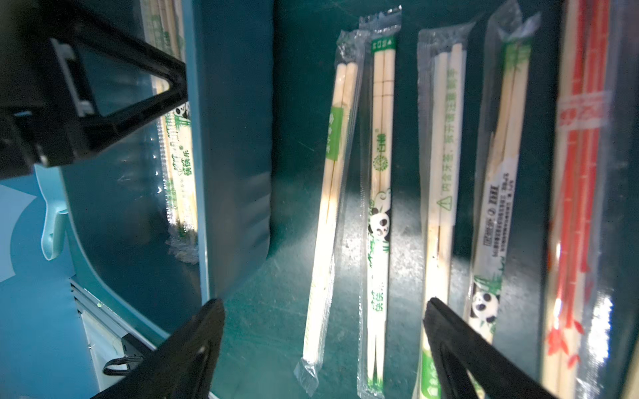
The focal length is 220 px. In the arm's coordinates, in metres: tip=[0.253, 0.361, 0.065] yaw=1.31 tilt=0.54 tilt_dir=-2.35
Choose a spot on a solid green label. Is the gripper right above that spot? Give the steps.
Solid green label: at (335, 117)
Spot straight below the gripper: (359, 261)
Gap right in the picture ≈ -0.016 m
Gap up in the picture ≈ 0.082 m
Picture right, in the arm's axes = (cos(yaw), sin(yaw)) = (cos(1.31), sin(1.31)) = (0.258, 0.966)
Picture up, in the arm's axes = (-sin(yaw), cos(yaw)) = (-0.966, 0.258)
Move = gap right * picture right + gap up * picture up = -0.016 * (0.258, 0.966) + 0.082 * (-0.966, 0.258) = (-0.083, 0.006) m
Goal = tip + move = (0.253, 0.361) + (-0.083, 0.006) = (0.170, 0.367) m
Length of the move = sqrt((-0.083)^2 + 0.006^2) = 0.083 m
Lined up (within 0.02 m)? 0.083 >= 0.02, so no
